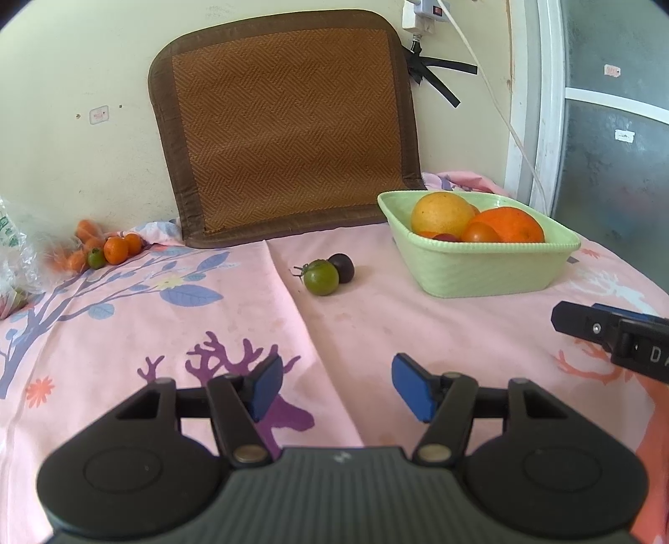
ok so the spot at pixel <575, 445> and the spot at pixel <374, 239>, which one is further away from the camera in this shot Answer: the spot at pixel <374, 239>
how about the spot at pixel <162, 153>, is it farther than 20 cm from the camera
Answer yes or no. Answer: yes
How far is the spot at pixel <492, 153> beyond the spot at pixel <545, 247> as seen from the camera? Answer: approx. 35.1 cm
